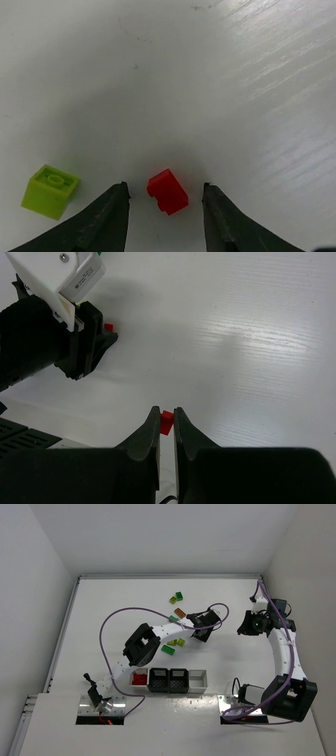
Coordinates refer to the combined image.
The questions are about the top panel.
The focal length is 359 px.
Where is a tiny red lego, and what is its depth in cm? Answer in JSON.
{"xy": [167, 192], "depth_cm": 14.6}
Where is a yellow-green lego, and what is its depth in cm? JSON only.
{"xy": [50, 192], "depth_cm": 13.7}
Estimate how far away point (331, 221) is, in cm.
15.5
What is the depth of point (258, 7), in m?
0.129
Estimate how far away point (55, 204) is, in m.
0.139
